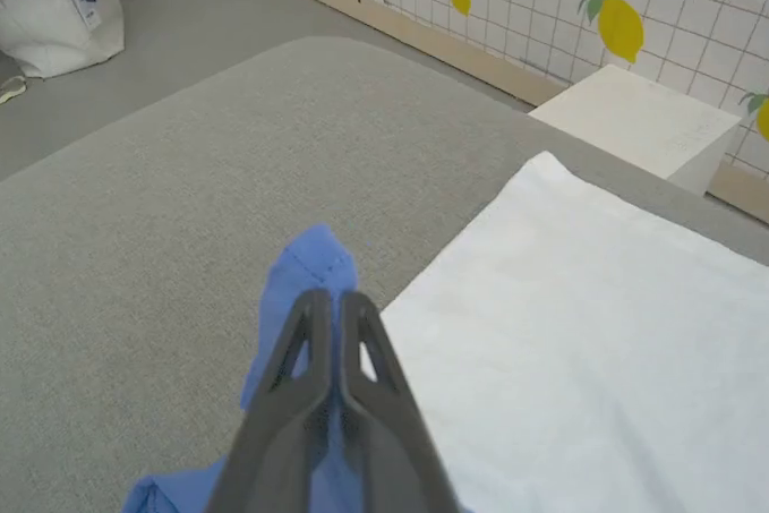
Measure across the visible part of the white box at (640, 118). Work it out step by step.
True size ≈ 23.5 cm
Edge pixels: (571, 86), (721, 157)
Apparent size = √((721 − 571)² + (157 − 86)²) = 166 px
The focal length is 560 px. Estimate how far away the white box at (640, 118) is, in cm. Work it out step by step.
Depth = focal length × true size / apparent size = 560 × 23.5 / 166 = 79.3 cm
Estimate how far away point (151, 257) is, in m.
0.409
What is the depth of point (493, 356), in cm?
31.1
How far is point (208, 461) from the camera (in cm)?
29.7
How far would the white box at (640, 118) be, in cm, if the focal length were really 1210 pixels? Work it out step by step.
Depth = focal length × true size / apparent size = 1210 × 23.5 / 166 = 171.3 cm
